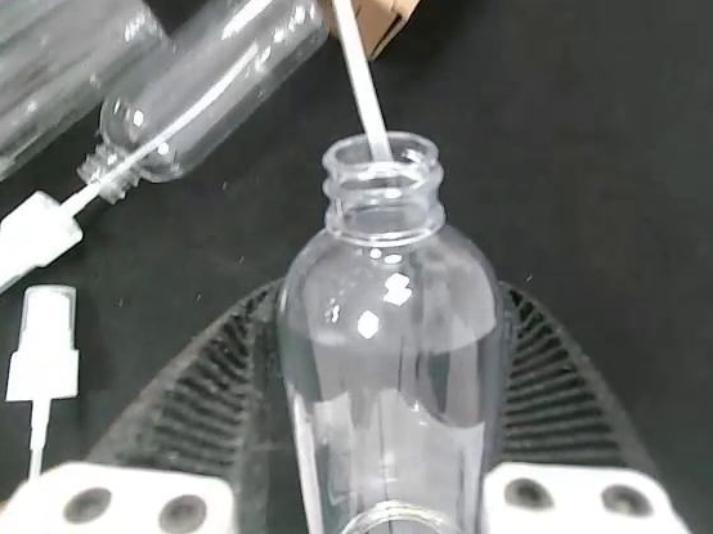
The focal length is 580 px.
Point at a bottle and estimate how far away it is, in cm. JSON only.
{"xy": [390, 327], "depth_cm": 10.9}
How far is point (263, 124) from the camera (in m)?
0.26
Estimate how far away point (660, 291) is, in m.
0.31
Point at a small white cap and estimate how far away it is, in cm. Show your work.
Position in the image: (44, 369)
Endpoints: (42, 286), (42, 398)
Span in the image = 398 - 286 = 112 px
Physical span: about 4.3 cm
Distance from the camera = focal length * physical span / span in the image = 580 * 4.3 / 112 = 22.3 cm
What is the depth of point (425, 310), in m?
0.11
